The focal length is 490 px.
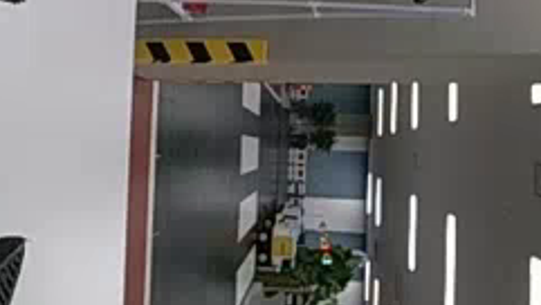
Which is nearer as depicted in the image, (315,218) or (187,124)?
(187,124)

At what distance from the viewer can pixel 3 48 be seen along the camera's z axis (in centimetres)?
33.4

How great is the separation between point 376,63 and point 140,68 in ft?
3.858

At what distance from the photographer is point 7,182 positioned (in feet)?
1.150

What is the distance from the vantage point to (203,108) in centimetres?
452.7

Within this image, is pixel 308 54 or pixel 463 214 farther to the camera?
pixel 463 214

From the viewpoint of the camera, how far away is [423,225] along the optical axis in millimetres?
8511

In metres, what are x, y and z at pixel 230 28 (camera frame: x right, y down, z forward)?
(-0.186, -0.564, 2.164)

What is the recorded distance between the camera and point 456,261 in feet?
21.233

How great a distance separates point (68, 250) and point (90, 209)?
0.056 metres

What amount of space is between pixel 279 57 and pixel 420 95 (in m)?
7.243

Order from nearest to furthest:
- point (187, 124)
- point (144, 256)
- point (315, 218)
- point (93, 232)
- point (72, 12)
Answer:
point (72, 12) < point (93, 232) < point (144, 256) < point (187, 124) < point (315, 218)

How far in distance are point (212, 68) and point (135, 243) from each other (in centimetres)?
121.1

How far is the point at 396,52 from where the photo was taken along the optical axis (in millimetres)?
2093

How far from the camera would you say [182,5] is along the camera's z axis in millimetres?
1970

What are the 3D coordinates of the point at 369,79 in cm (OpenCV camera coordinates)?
(53.6, -40.7, 274.2)

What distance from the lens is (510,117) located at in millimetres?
4718

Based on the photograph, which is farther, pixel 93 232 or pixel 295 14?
pixel 295 14

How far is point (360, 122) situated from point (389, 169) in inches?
74.38

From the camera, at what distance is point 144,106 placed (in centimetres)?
294.9

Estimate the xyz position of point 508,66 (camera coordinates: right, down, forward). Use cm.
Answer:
(106.3, -39.4, 229.1)

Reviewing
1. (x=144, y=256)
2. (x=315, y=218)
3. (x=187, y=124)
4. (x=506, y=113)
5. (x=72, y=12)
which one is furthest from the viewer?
(x=315, y=218)

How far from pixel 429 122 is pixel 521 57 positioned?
20.456 feet
